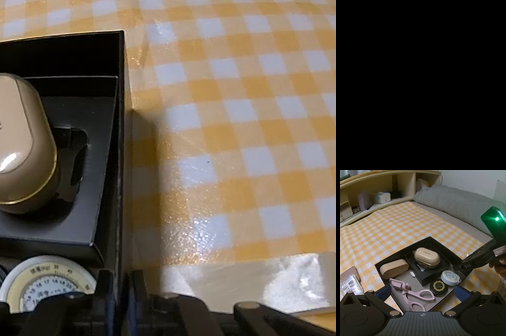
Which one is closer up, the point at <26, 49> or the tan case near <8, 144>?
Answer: tan case near <8, 144>
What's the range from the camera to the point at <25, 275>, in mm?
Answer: 157
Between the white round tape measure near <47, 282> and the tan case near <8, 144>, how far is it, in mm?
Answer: 66
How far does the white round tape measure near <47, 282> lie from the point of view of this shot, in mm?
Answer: 159
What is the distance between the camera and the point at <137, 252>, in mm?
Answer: 196
